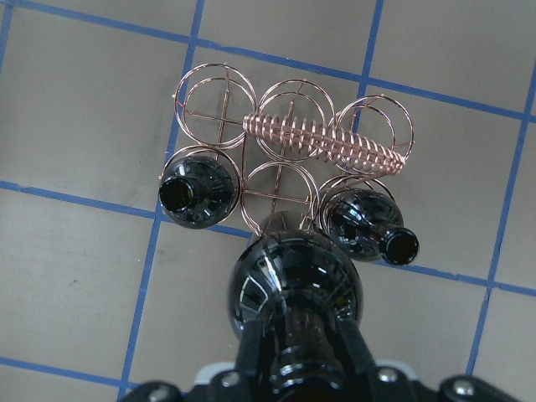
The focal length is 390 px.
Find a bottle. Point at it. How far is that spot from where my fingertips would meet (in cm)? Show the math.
Where the fingertips would meet: pixel (299, 343), depth ≈ 16.0 cm
Bottle: pixel (198, 193), depth ≈ 28.2 cm
Forward = object depth - fingertip depth = 28.2 - 16.0 = 12.2 cm
Right of the fingertips ≈ -6.5 cm
Down from the fingertips ≈ -6.4 cm
Total distance = √(forward² + right² + down²) = √(12.2² + (-6.5)² + (-6.4)²) = 15.2 cm
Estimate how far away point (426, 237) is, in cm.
54.4
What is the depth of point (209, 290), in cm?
53.6
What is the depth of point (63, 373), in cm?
53.5
